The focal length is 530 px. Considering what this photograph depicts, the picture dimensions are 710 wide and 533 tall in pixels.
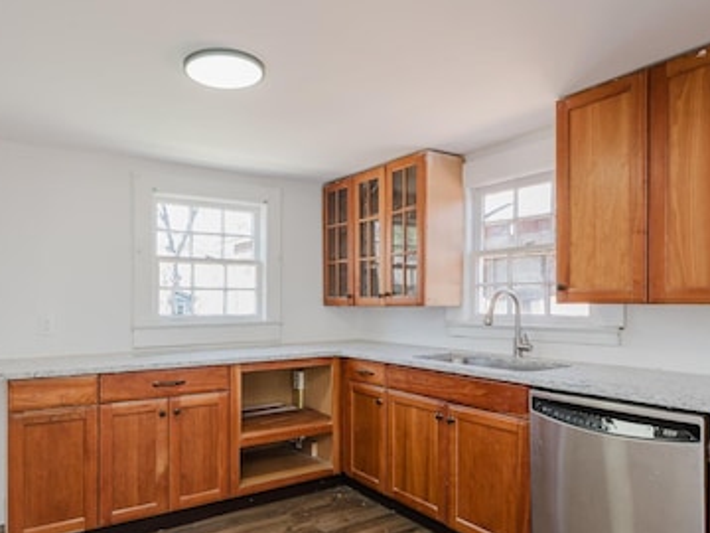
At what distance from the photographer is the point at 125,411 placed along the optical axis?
2.75m

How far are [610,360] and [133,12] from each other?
105 inches

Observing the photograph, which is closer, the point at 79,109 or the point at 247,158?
the point at 79,109

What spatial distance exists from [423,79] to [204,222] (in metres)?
2.04

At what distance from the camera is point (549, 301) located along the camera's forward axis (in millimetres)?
3189

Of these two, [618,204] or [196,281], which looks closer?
[618,204]

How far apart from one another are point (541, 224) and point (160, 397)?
2.45 metres

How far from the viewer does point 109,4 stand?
5.87ft

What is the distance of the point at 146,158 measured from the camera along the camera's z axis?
357 centimetres

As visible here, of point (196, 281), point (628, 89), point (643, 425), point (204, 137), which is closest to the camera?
point (643, 425)

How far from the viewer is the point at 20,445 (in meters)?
2.46

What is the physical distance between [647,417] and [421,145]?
2096mm

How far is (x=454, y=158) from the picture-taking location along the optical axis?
366 centimetres

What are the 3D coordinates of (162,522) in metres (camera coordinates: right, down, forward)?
(-1.12, 1.48, 2.86)

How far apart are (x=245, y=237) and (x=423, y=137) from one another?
1566 mm

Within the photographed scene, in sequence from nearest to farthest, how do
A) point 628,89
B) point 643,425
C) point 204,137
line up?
point 643,425, point 628,89, point 204,137

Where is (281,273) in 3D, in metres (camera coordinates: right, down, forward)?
(-0.59, 0.07, 4.14)

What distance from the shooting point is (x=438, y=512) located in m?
2.82

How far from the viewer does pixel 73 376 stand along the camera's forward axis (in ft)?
8.58

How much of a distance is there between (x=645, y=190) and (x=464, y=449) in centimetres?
146

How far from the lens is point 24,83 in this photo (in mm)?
2351

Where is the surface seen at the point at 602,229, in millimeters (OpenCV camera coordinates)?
(1102, -148, 2513)

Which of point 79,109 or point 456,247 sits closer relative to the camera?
point 79,109
